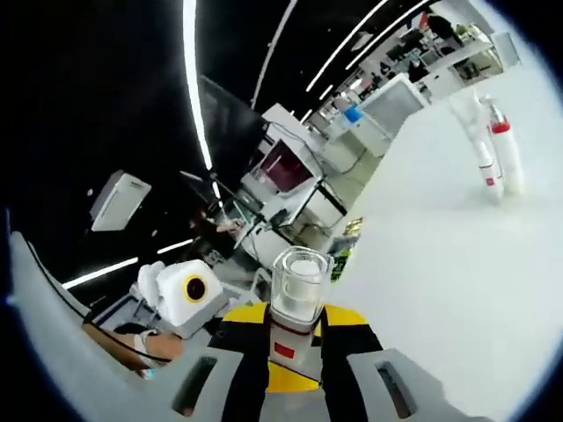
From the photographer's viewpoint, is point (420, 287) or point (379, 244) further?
point (379, 244)

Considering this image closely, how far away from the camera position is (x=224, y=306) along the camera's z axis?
0.18 m

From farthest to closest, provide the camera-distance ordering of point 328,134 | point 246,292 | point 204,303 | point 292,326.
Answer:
point 328,134
point 246,292
point 204,303
point 292,326

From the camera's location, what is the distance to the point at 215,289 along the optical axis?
0.562 ft

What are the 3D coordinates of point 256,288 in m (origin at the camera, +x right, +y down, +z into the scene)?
(-0.298, 0.554, 1.418)

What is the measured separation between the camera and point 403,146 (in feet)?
2.09

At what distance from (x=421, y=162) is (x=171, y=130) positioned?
2.98 meters

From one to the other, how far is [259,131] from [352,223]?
1.511ft

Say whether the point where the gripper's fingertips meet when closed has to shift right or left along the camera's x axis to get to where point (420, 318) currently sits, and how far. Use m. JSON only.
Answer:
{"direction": "right", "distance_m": 0.170}

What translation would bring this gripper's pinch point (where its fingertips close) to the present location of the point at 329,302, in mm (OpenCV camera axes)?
(69, 128, 254)

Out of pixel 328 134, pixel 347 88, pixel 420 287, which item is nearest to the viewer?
pixel 420 287

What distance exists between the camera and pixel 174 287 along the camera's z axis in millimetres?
134

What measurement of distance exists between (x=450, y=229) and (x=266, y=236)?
1708 millimetres

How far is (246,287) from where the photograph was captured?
1.39 meters

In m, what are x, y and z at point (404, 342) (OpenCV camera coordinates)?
(0.155, 0.171, 0.185)

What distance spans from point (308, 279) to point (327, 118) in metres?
5.92

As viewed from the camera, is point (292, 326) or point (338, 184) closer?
point (292, 326)

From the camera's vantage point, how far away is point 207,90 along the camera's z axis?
0.55 m

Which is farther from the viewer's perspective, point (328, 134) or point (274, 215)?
point (328, 134)

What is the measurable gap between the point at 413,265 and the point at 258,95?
4510 mm

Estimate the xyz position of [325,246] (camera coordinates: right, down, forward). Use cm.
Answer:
(10.4, 8.5, 59.9)

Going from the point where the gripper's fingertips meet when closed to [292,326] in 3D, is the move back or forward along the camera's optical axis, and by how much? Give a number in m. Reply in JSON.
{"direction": "back", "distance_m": 0.034}

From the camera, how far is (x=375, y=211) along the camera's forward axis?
1.661 feet

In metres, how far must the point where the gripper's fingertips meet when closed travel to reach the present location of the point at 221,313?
0.11

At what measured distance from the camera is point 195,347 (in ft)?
0.42

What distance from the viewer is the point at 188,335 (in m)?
0.13

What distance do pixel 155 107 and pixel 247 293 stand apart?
2341 mm
